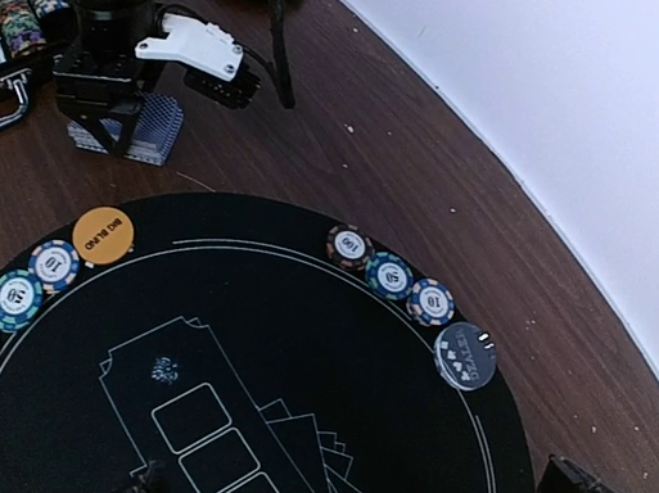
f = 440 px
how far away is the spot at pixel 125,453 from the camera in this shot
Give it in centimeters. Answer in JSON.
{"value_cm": 23.6}
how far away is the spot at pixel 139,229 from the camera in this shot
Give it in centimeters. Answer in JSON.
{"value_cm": 31.7}
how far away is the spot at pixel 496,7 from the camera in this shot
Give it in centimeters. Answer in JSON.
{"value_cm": 46.5}
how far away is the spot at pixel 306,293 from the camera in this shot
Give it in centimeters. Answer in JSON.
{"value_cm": 33.8}
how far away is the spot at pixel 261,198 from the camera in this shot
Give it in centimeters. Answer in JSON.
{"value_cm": 36.8}
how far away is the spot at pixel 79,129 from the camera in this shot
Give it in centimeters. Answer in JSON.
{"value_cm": 31.4}
